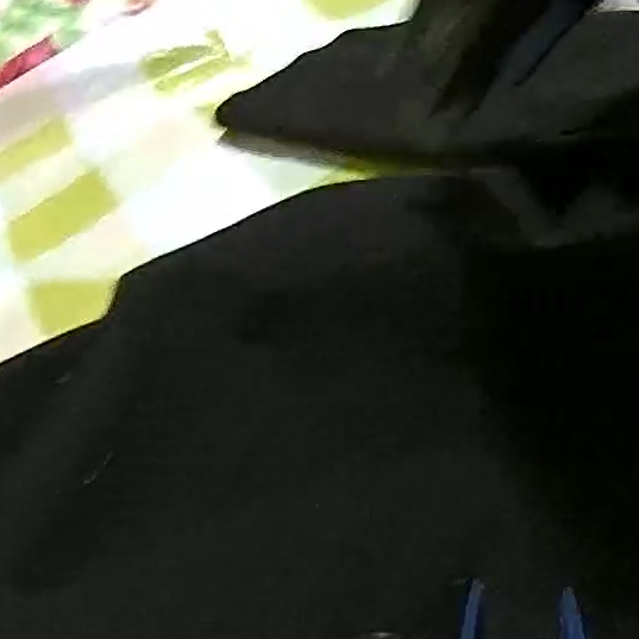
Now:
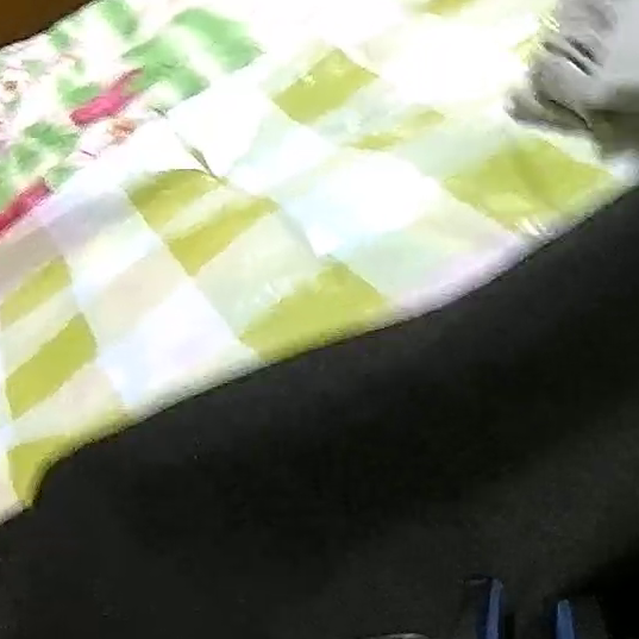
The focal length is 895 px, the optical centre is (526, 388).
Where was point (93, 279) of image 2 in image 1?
[99, 140]
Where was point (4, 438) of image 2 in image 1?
[11, 278]
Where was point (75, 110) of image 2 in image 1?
out of view
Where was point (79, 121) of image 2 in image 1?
out of view
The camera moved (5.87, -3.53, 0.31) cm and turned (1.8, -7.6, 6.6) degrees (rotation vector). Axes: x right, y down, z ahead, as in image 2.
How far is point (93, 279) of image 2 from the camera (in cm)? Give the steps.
Same point in image 1: (99, 140)
Lens distortion: too large to triangulate
Depth ≈ 44.2 cm
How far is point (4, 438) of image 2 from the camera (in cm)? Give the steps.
Same point in image 1: (11, 278)
Lens distortion: too large to triangulate
Depth ≈ 34.3 cm
